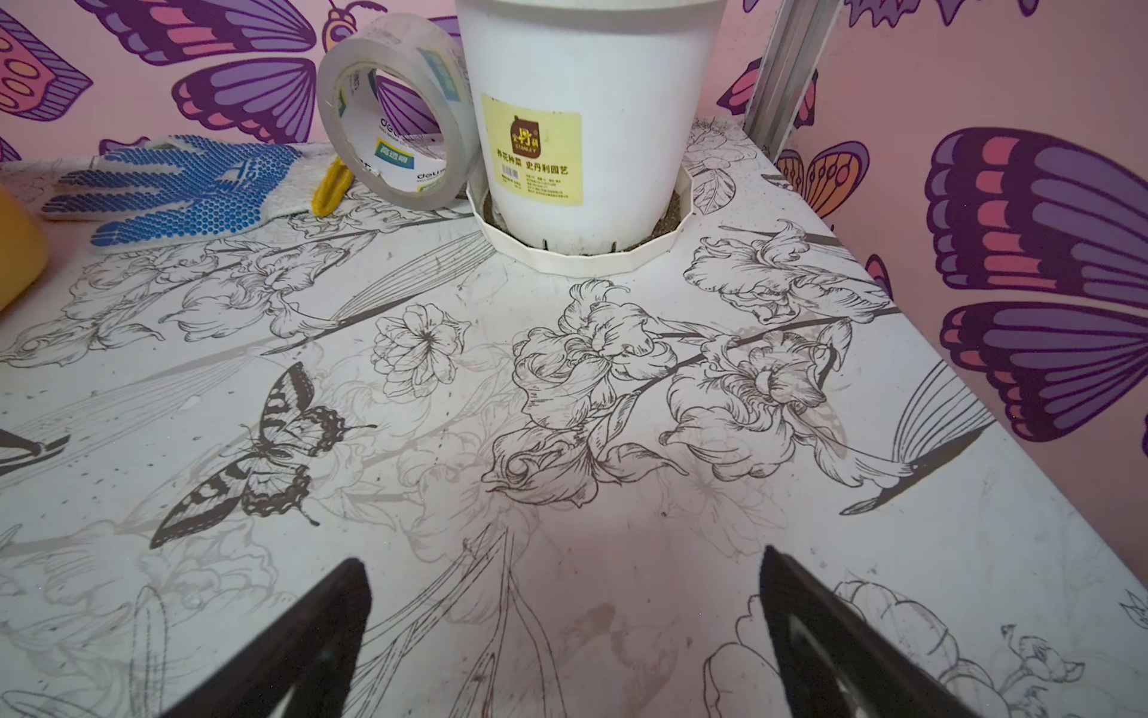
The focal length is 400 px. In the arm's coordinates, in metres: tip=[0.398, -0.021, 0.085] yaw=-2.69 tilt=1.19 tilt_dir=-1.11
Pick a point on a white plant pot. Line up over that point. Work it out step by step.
White plant pot: pixel (591, 124)
Going straight down, the gripper lands at: (566, 639)
Offset right in the picture ≈ 0.010 m
Offset up in the picture ≈ 0.188 m
Picture right, in the arm's axes = (cos(yaw), sin(yaw)) = (cos(-2.69), sin(-2.69)) = (-0.900, -0.436)
Picture up, in the arm's axes = (-sin(yaw), cos(yaw)) = (0.436, -0.900)
Move = offset right × picture right + offset up × picture up = 0.010 × (-0.900, -0.436) + 0.188 × (0.436, -0.900) = (0.073, -0.174) m
Goal = tip + move = (0.398, -0.021) + (0.073, -0.174) = (0.471, -0.195) m
Length of the move = √(0.073² + (-0.174)²) = 0.189 m
Lined up already (within 0.02 m)? 0.189 ≥ 0.02, so no
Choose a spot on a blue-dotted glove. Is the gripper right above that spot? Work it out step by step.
Blue-dotted glove: pixel (179, 186)
Going straight down, the gripper lands at: (566, 639)
Offset right in the picture ≈ -0.307 m
Offset up in the picture ≈ 0.270 m
Picture right, in the arm's axes = (cos(yaw), sin(yaw)) = (cos(-2.69), sin(-2.69)) = (-0.900, -0.436)
Picture up, in the arm's axes = (-sin(yaw), cos(yaw)) = (0.436, -0.900)
Move = offset right × picture right + offset up × picture up = -0.307 × (-0.900, -0.436) + 0.270 × (0.436, -0.900) = (0.394, -0.109) m
Goal = tip + move = (0.398, -0.021) + (0.394, -0.109) = (0.792, -0.130) m
Length of the move = √(0.394² + (-0.109)²) = 0.409 m
Lined up (within 0.02 m)? 0.409 ≥ 0.02, so no
